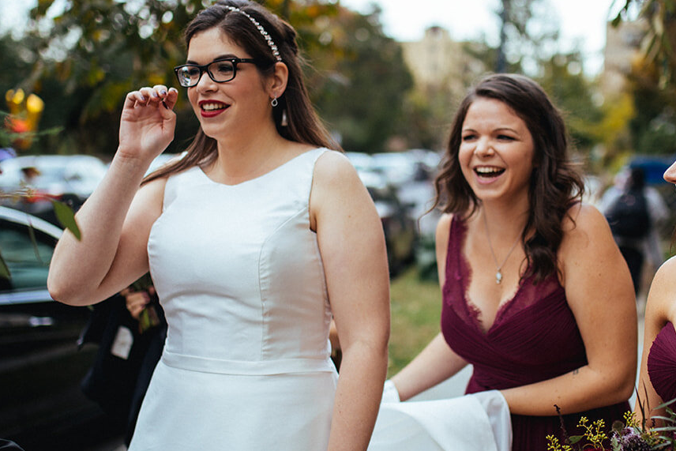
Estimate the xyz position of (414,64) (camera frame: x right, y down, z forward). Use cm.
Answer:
(664, -1380, 6898)

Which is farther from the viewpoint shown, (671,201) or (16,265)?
(671,201)

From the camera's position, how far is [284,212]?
88.3 inches

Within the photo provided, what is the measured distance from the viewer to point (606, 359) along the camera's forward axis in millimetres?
2536

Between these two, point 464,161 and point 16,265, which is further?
point 16,265

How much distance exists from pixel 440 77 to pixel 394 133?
9.88 meters

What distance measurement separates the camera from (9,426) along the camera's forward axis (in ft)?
16.3

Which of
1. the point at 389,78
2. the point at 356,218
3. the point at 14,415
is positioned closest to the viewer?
the point at 356,218

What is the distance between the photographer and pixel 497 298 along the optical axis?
281cm

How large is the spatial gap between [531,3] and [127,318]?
27.9 m

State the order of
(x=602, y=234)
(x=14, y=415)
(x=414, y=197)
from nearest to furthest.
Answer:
(x=602, y=234) → (x=14, y=415) → (x=414, y=197)

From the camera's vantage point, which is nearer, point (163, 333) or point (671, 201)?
point (163, 333)

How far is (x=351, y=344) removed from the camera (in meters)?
2.15

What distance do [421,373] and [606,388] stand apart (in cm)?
79

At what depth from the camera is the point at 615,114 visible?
27.5 metres

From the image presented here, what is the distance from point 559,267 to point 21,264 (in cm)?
387

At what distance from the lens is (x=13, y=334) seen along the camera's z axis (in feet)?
16.4

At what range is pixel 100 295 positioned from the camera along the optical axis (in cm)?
248

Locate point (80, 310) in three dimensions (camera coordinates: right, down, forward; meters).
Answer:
(-1.65, 0.55, 5.28)

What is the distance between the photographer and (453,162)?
3.17 m

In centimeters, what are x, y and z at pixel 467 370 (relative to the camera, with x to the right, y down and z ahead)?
(109, 121, 666)

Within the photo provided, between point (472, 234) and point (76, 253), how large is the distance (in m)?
1.45

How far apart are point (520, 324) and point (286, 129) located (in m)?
1.01
